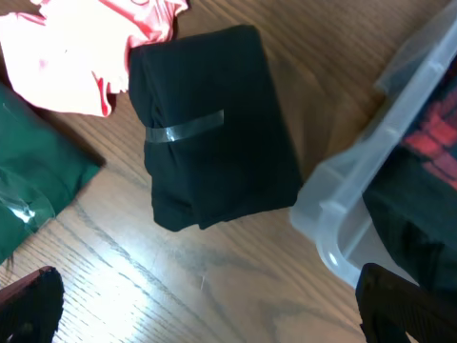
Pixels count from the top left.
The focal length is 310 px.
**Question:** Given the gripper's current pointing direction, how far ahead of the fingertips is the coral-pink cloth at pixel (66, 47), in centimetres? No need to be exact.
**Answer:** 24

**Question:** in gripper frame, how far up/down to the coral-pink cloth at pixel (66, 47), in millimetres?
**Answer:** up 51

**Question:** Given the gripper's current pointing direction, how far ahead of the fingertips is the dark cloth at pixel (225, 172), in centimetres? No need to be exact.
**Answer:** 17

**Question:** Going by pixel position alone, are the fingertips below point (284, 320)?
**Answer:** no

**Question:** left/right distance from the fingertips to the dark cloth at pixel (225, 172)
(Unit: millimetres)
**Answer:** right 19

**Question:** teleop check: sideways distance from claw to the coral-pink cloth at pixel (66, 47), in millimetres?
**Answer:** left 127

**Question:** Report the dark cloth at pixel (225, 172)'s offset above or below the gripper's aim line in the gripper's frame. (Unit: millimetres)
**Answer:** down 46

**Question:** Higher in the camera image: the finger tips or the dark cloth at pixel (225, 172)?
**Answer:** the dark cloth at pixel (225, 172)

